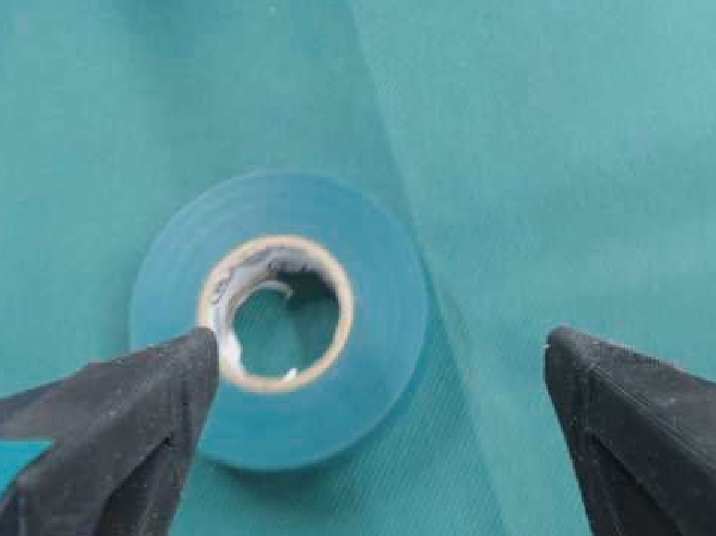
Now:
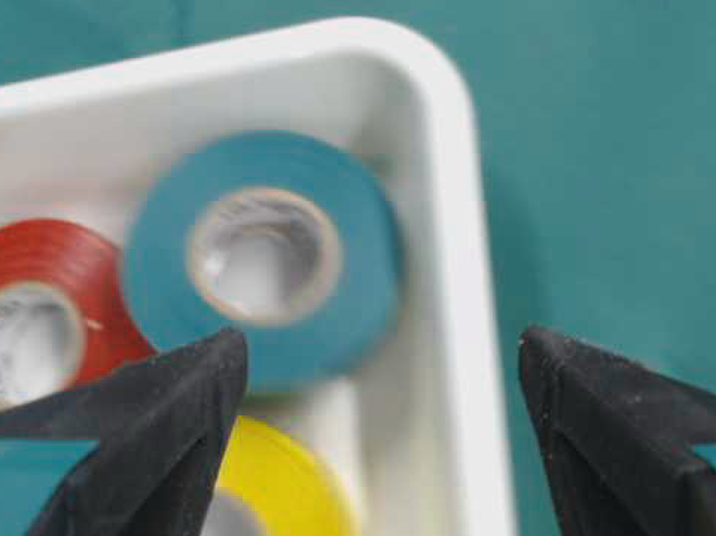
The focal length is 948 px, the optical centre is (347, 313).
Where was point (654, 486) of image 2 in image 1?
on the gripper
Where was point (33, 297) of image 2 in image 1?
out of view
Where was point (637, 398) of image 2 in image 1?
on the gripper
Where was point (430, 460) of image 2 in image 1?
out of view
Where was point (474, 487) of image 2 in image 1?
out of view
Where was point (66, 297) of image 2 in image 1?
out of view
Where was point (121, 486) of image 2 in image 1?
on the gripper
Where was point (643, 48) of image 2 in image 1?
[3, 133]
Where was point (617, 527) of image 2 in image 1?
on the gripper
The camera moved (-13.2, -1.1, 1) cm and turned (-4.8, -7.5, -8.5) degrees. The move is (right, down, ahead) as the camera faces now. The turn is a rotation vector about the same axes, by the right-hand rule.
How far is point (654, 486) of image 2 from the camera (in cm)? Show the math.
In image 1: it moves with the camera, so can't triangulate
Estimated depth ≈ 10.9 cm
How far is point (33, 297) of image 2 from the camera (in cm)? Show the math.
In image 1: out of view, so can't triangulate
Estimated depth ≈ 26.6 cm
